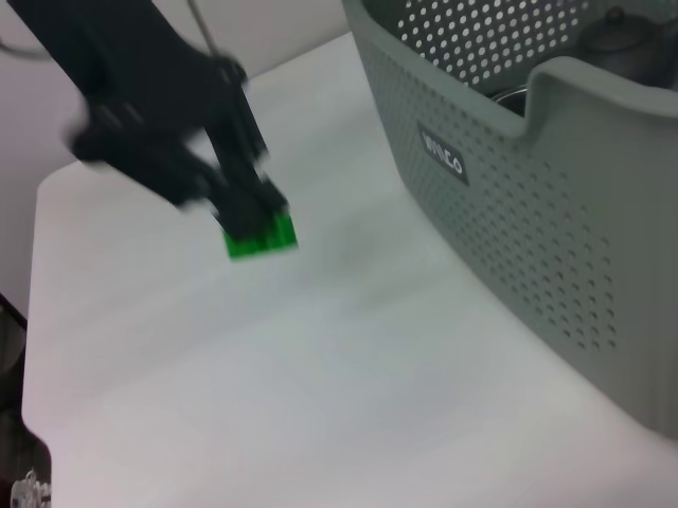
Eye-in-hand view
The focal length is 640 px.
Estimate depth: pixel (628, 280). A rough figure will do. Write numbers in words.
Twenty-five centimetres.
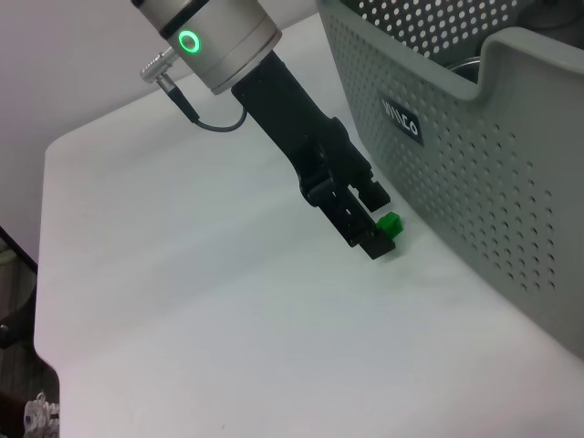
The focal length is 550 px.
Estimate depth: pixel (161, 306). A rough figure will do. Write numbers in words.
Forty-five centimetres.
